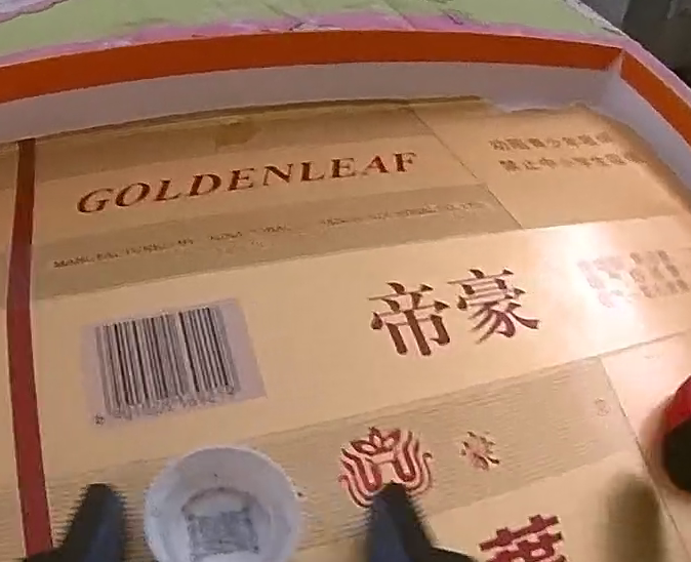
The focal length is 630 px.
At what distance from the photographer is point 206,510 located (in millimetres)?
116

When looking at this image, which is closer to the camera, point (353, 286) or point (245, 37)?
point (353, 286)

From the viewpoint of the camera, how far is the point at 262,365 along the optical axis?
5.73 inches

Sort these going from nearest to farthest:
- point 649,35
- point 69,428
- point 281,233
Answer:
point 69,428 → point 281,233 → point 649,35

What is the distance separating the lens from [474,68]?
0.819ft

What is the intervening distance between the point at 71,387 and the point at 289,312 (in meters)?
0.056

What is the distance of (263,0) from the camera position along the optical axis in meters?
0.316

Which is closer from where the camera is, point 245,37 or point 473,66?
point 245,37

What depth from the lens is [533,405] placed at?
0.504 feet

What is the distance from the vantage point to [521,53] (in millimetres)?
252

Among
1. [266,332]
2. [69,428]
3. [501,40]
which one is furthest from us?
[501,40]

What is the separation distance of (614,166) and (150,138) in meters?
0.182

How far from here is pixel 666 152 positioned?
0.252 meters

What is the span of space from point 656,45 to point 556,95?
140.9cm

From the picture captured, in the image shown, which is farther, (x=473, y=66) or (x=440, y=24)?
(x=440, y=24)

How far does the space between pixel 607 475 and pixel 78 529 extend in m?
0.124

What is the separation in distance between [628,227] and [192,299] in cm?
15.4

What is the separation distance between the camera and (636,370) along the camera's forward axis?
168 millimetres

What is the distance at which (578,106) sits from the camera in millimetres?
273

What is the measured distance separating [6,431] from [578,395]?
0.142 meters

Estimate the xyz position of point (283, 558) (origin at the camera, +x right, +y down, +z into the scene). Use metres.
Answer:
(-0.011, 0.052, 0.111)

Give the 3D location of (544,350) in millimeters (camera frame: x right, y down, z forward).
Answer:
(55, 18, 166)

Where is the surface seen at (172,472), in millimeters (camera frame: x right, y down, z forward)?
(-33, 37, 114)
